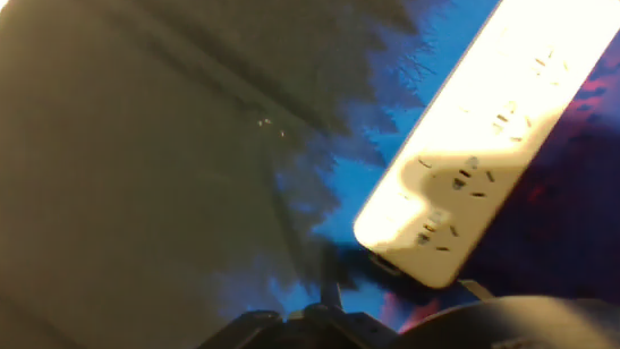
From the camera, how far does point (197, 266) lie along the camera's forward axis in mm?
363

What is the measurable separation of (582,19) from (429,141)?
122mm

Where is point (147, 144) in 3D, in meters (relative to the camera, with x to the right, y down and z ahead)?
(-0.114, -0.021, 0.360)

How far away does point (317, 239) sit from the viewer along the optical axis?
1.178 ft

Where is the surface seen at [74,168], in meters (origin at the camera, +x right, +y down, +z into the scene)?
(-0.166, -0.004, 0.363)

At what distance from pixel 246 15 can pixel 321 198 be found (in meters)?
0.137

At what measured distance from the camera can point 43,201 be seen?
364mm

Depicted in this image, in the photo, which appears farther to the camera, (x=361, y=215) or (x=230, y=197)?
(x=230, y=197)

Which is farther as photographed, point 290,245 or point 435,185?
point 290,245

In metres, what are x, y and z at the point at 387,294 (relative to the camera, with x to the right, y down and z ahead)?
(0.054, 0.084, 0.359)

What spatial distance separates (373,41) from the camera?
353 mm

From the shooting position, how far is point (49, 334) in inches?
14.55

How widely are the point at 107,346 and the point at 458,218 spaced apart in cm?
26.2

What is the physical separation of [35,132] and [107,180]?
0.060 metres

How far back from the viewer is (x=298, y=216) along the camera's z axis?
1.177ft

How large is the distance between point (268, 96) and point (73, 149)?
14.2 cm

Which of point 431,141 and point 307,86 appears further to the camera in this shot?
point 307,86

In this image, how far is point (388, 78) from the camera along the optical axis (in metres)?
0.354

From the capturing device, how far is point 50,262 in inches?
14.42

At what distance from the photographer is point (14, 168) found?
1.193 feet

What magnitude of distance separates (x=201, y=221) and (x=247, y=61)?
11.6 cm
